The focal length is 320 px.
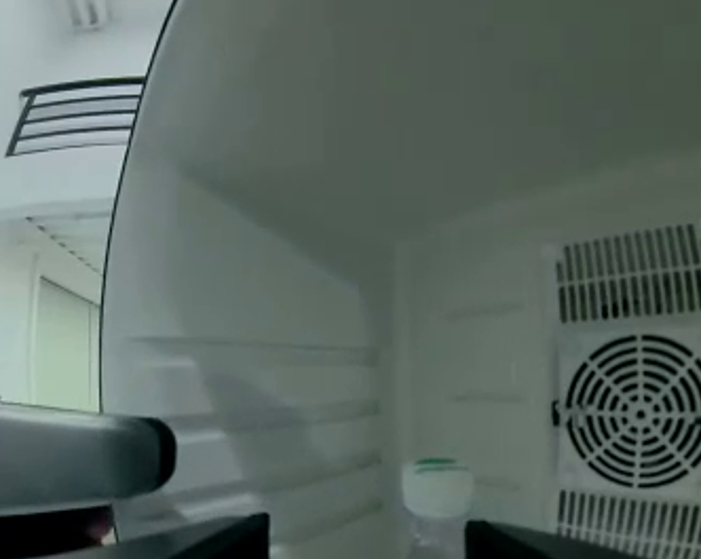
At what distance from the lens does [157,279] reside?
154 millimetres

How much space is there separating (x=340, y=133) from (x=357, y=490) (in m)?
0.23

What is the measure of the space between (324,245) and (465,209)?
0.10m

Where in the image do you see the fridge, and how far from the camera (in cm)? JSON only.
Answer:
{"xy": [317, 247], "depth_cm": 22.4}

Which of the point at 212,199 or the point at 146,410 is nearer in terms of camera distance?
the point at 146,410

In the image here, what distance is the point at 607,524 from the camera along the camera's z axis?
0.357ft

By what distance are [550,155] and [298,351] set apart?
19.0 centimetres

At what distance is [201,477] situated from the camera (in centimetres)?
14.1

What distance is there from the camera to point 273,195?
0.644 ft

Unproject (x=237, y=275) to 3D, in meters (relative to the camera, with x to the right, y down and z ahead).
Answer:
(-0.066, -0.004, 0.183)

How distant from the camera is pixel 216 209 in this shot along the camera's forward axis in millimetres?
182

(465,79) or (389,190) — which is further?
(389,190)

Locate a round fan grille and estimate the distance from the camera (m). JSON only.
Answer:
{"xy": [645, 412], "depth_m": 0.110}

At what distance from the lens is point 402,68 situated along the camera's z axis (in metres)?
0.12

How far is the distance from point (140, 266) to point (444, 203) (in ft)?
0.62

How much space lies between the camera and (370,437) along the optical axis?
0.721 feet

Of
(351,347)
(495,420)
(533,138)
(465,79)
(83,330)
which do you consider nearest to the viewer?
(465,79)

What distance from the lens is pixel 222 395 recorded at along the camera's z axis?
6.32 inches

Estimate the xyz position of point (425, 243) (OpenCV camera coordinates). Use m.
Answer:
(0.059, -0.030, 0.252)
